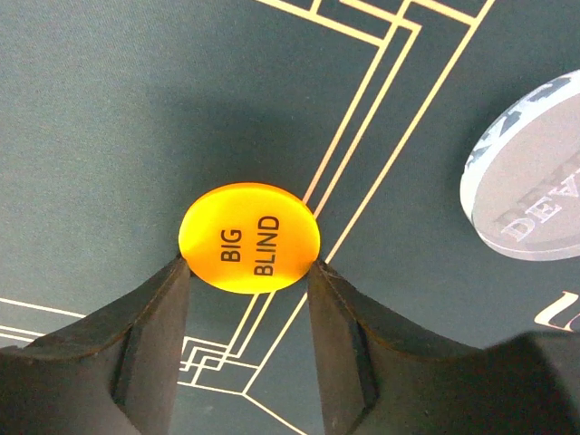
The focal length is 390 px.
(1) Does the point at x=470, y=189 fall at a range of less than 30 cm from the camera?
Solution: yes
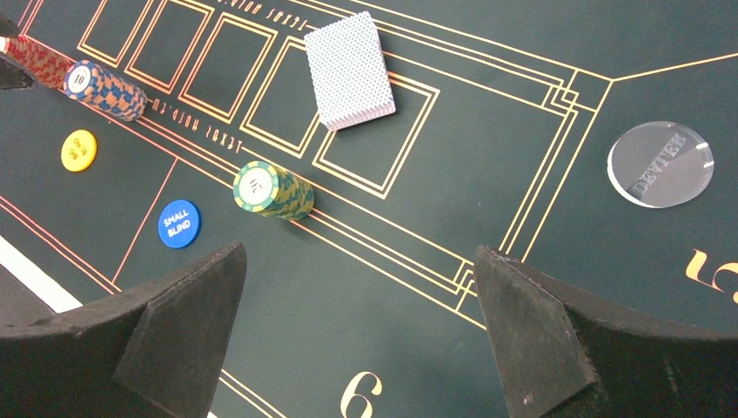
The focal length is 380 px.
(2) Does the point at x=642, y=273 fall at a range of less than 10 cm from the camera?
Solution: no
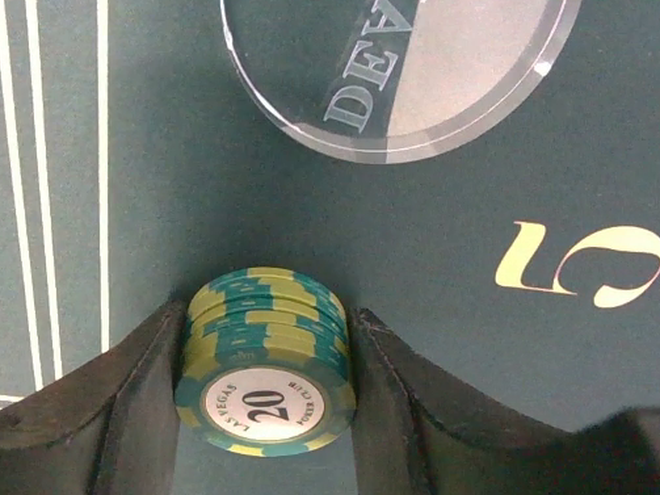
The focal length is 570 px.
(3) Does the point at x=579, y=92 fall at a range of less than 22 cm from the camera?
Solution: yes
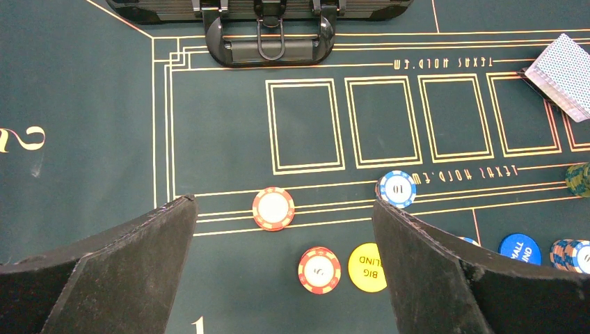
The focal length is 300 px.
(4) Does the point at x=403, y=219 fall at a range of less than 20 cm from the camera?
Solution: yes
